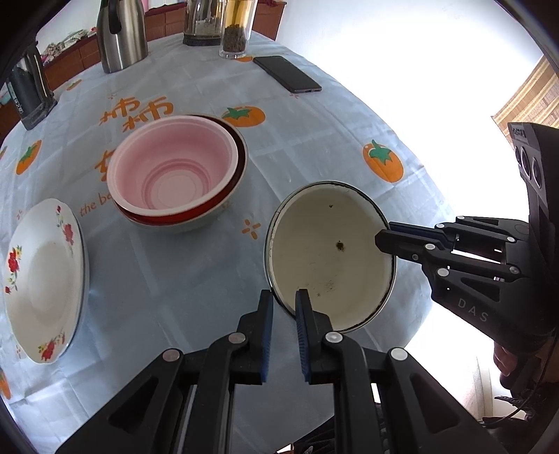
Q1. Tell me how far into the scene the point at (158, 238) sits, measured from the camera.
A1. That's 19.1 cm.

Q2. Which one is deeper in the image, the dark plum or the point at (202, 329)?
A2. There isn't a dark plum in this view.

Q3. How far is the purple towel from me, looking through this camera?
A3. I can't spot any purple towel.

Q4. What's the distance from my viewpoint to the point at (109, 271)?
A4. Close to 16.7 cm.

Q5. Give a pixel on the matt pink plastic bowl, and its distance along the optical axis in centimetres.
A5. (174, 174), 20.3 cm

